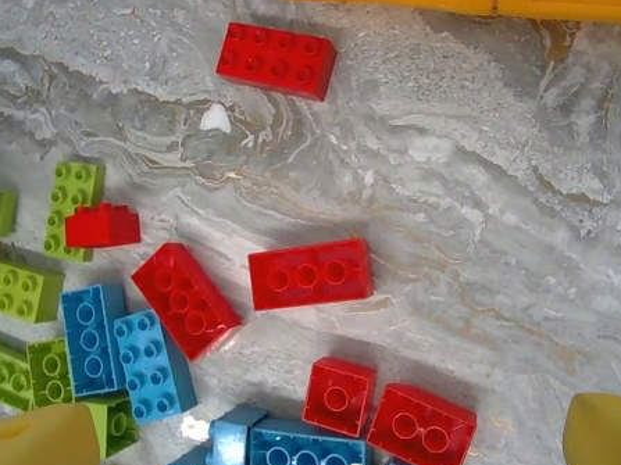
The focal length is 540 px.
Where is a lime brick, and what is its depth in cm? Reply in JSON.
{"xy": [21, 292], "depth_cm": 35.2}
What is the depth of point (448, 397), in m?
0.288
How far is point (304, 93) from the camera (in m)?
0.305
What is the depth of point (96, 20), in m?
0.368
